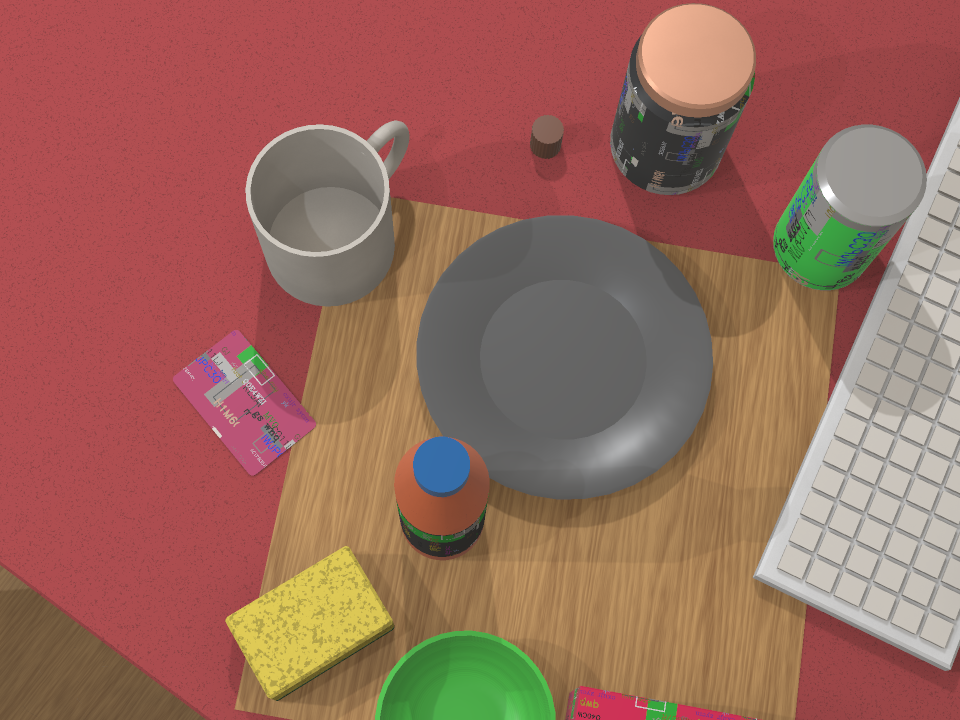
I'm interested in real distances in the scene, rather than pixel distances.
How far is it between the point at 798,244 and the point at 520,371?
0.645ft

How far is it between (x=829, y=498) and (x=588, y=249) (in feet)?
0.737

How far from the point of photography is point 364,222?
0.923 m

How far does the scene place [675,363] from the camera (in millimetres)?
892

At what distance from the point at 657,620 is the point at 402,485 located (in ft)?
0.683

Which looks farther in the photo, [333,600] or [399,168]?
[399,168]

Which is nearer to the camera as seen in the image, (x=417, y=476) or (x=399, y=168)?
(x=417, y=476)

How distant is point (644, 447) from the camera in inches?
34.40

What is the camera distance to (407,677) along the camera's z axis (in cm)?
82.4

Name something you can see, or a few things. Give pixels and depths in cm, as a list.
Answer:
- plate (565,356): 89.9 cm
- bottle (442,497): 73.0 cm

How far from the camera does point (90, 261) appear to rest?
3.003ft

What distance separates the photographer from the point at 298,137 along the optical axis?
0.852 meters

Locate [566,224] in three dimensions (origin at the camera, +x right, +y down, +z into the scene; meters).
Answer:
(0.058, -0.091, 0.914)

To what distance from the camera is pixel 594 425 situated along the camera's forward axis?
886 mm

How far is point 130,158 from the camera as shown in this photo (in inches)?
36.91

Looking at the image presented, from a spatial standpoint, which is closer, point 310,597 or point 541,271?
point 310,597

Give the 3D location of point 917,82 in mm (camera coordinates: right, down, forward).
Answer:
(310, -197, 969)

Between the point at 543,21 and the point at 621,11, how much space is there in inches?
2.24
